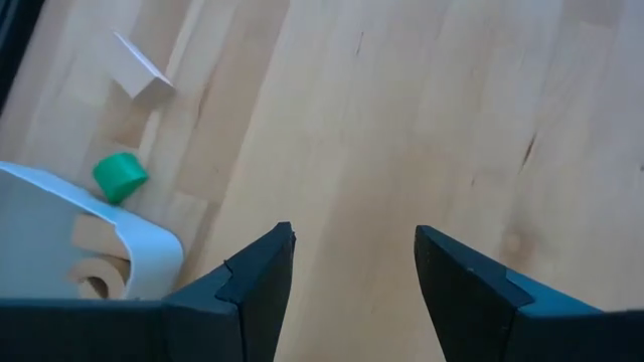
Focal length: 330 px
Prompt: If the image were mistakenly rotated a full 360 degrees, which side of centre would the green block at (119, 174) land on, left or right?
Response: left

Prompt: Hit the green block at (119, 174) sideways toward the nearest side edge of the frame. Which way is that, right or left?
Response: left

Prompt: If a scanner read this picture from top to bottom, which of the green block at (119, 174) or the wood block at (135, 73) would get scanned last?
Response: the green block

